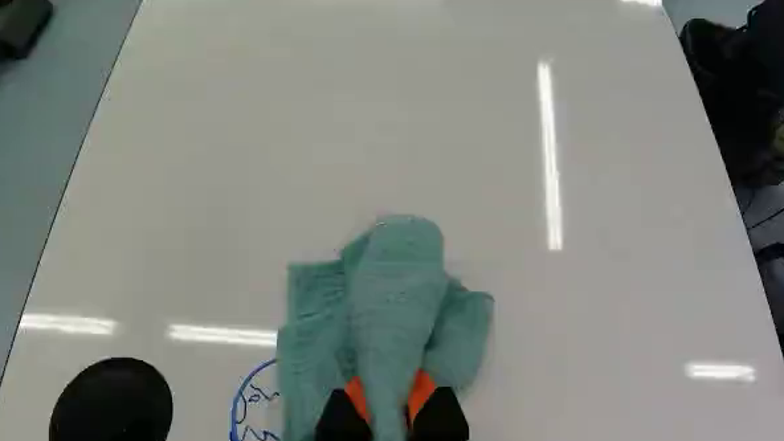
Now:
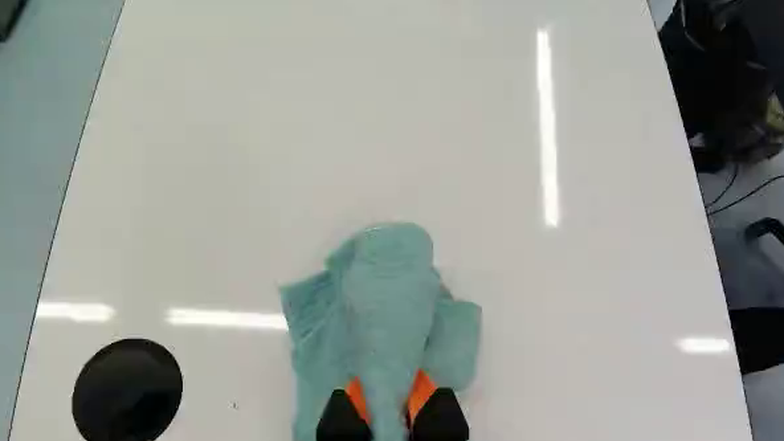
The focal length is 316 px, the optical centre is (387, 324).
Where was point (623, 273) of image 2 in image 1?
[663, 292]
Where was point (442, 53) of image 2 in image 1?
[461, 66]
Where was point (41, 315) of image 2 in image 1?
[27, 328]
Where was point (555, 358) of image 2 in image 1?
[594, 386]
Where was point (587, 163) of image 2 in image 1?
[617, 176]
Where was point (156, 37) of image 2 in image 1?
[169, 49]
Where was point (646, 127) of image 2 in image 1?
[677, 140]
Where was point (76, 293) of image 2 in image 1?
[64, 306]
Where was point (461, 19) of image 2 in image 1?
[479, 33]
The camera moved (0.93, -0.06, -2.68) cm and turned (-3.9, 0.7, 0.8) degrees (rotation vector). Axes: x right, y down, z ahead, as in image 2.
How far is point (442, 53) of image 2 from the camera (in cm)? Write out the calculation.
Same point in image 1: (461, 66)
Lens distortion: small
With the camera's turn undone = (461, 66) rotated by (3.9, -0.7, -0.8) degrees = (457, 28)
Disparity in y = 28 - 53 = -25 px
Pixels from centre = 28 - 324 = -296 px
Depth = (focal length * move down - pixels from centre * move ahead) / disparity = (316 * (-0.06) - (-296) * (-2.68)) / (-25) = (-18.96 - 793.28) / (-25) = -812.24 / (-25) = 32.5 cm
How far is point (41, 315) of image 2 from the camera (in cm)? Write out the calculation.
Same point in image 1: (27, 328)
Lens distortion: too large to triangulate
Depth by eye ≈ 26.5 cm
